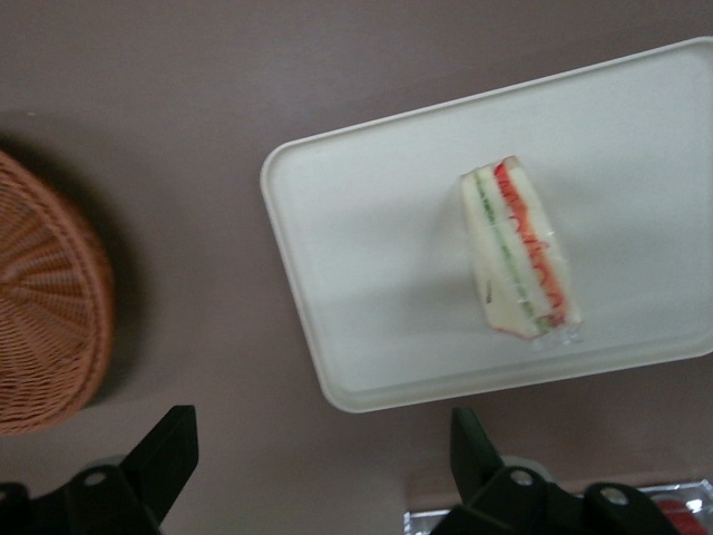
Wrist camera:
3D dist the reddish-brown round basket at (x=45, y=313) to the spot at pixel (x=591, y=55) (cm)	53.0
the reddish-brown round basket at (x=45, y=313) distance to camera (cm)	41.4
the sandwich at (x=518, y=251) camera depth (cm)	31.4
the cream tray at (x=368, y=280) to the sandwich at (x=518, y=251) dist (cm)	13.8
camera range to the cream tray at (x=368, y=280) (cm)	39.7
